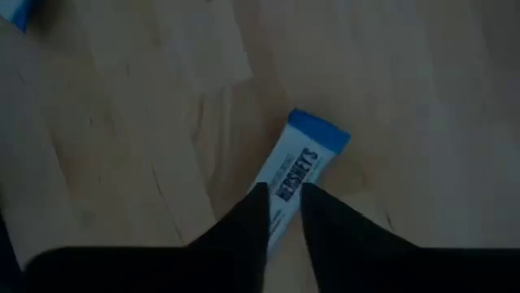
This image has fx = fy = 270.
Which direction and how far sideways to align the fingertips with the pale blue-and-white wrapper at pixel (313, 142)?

14 millimeters to the right

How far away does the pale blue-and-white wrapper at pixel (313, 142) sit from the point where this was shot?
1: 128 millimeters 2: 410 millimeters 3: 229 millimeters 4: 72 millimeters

1: 128 millimeters

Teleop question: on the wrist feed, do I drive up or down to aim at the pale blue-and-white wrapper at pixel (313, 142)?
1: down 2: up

2: up

